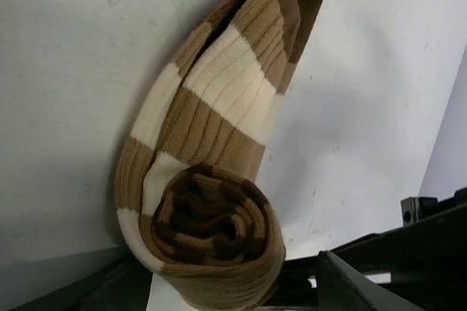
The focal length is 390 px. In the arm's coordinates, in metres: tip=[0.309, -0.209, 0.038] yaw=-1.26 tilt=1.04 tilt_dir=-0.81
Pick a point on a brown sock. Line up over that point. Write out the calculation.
Brown sock: pixel (211, 220)
Spot straight below the gripper: (173, 233)
Gap right in the image ≈ -0.007 m (measured parallel to the ground, though from here the point appears right of the landing spot)
Gap up in the image ≈ 0.018 m
Image right, in the arm's axes = (cos(yaw), sin(yaw)) = (cos(-1.26), sin(-1.26)) = (0.306, -0.952)
Image up, in the arm's axes = (-sin(yaw), cos(yaw)) = (0.952, 0.306)
Move = gap right × image right + gap up × image up = -0.007 × (0.306, -0.952) + 0.018 × (0.952, 0.306) = (0.015, 0.012) m
New position = tip + move = (0.309, -0.209) + (0.015, 0.012) = (0.324, -0.197) m
Distance to move = √(0.015² + 0.012²) = 0.019 m
Lined up before the move (within 0.02 m)? 0.019 < 0.02, so yes
